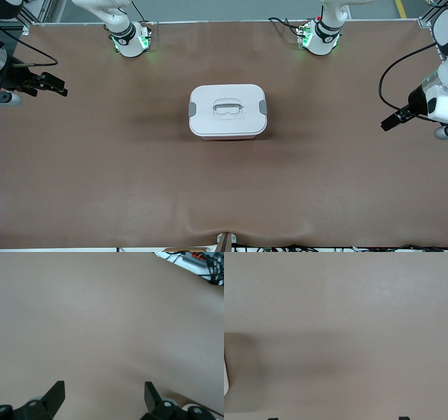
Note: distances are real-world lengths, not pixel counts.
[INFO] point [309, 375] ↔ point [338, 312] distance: 8.3 in.
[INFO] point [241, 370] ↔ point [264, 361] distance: 3.2 in.
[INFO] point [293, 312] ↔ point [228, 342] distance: 8.7 in.
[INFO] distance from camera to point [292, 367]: 24.5 in.
